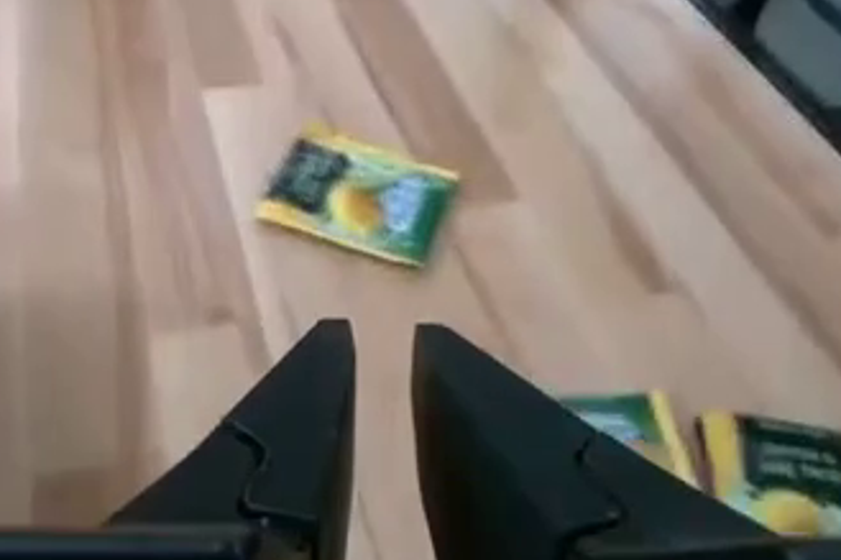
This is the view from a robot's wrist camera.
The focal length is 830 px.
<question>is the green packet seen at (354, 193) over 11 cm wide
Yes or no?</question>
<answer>no</answer>
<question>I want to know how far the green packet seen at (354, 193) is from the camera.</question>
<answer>37.1 cm</answer>
